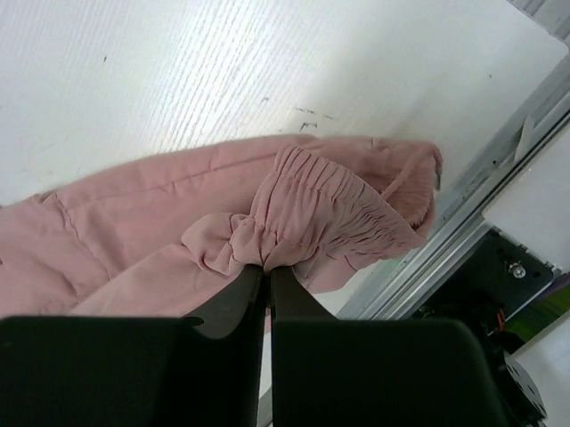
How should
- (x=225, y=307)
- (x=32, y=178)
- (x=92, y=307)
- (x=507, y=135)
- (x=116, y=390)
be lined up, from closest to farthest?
1. (x=116, y=390)
2. (x=225, y=307)
3. (x=507, y=135)
4. (x=92, y=307)
5. (x=32, y=178)

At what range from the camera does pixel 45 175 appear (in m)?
0.338

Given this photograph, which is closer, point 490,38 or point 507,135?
point 490,38

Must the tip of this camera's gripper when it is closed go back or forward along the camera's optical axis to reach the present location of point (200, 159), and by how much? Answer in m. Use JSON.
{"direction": "forward", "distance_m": 0.151}

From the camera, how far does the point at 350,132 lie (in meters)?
0.281

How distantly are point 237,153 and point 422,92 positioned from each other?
0.153 meters

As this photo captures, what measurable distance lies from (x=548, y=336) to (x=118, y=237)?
0.410m

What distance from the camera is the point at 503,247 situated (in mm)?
296

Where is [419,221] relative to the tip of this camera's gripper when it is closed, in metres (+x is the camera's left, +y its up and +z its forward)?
(-0.099, 0.014, 0.091)

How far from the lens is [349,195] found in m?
0.155

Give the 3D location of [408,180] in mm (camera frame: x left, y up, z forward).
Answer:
(-90, 28, 254)

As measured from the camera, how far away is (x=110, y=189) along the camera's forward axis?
0.317 meters

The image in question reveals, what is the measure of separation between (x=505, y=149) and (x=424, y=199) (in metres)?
0.098

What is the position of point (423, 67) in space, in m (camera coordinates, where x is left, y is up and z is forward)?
(-0.102, 0.112, 0.256)

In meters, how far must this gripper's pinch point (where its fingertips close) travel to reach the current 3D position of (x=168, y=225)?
0.190

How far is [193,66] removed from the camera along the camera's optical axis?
279 millimetres

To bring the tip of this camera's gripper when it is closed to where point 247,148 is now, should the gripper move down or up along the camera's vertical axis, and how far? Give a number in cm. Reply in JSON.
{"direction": "up", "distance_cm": 7.6}

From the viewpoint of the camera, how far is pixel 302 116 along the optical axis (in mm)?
282

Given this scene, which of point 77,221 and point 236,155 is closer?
point 236,155

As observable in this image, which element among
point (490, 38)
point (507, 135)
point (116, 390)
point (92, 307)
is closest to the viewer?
point (116, 390)

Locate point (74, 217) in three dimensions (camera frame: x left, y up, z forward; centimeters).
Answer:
(19.8, 0.1, 32.4)

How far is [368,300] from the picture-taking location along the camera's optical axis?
34.5cm

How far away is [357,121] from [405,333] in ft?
0.867

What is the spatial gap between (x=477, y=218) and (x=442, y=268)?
55mm

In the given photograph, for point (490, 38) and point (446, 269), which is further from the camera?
point (446, 269)

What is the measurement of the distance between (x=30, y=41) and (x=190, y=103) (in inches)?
5.70

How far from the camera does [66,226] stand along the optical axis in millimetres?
328
